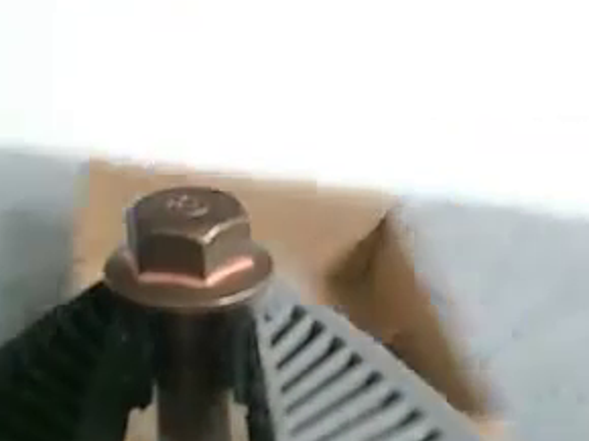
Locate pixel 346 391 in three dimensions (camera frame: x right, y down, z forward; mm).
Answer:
(5, 18, 102)

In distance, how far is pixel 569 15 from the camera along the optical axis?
542 mm

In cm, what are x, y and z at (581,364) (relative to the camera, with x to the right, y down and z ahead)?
(13.7, 6.8, 46.0)

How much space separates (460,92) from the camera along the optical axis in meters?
0.56

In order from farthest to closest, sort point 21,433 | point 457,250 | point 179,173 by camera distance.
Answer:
1. point 457,250
2. point 179,173
3. point 21,433

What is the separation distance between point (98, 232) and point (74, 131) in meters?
0.12

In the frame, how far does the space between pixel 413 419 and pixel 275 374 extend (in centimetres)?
1.6

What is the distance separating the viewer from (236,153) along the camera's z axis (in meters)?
0.54

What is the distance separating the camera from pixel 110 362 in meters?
0.11

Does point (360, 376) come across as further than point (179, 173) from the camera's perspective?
No

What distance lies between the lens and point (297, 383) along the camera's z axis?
4.06 inches

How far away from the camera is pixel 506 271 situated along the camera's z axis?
515 millimetres

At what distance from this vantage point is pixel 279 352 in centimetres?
10.7

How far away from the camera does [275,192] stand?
43.7cm

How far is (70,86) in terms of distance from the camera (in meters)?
0.49

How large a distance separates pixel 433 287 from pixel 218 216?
1.057 ft

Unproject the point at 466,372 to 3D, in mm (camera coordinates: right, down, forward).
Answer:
(68, 60, 381)

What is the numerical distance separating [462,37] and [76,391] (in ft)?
1.53

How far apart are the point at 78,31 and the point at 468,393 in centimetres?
26.9

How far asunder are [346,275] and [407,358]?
60mm

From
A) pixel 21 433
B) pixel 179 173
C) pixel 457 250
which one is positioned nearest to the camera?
pixel 21 433

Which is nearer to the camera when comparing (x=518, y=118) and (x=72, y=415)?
(x=72, y=415)
